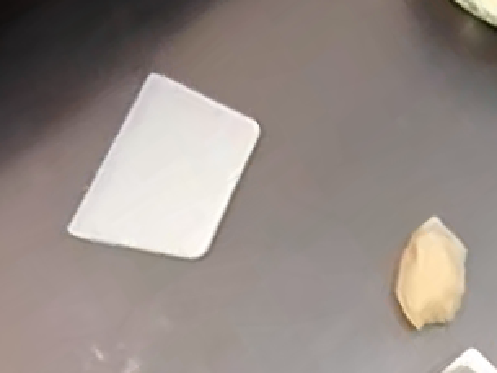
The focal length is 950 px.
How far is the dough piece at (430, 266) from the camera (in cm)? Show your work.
Endpoints: (432, 215), (428, 326)
Real span ≈ 6.9 cm
Apparent span = √((432 − 428)² + (326 − 215)²) = 111 px
Depth = focal length × real span / apparent span = 950 × 6.9 / 111 = 59.1 cm
